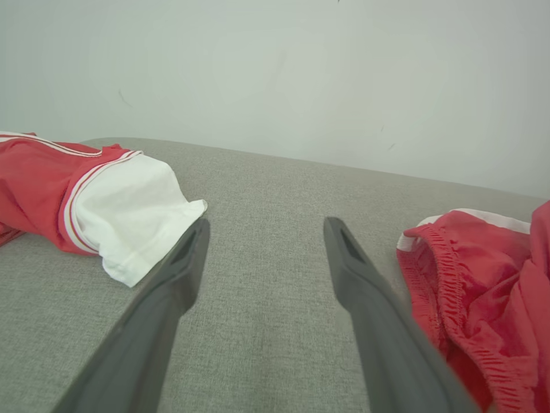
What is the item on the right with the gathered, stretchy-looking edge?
A piece of clothing

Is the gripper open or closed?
The gripper is open.

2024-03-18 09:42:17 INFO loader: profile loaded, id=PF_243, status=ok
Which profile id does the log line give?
The log line gives the profile id PF_243.

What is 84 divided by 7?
84 divided by 7 is 12.

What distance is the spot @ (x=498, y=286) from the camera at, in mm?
213 millimeters

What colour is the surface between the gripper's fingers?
The surface is grey.

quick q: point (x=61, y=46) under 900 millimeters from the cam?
Yes

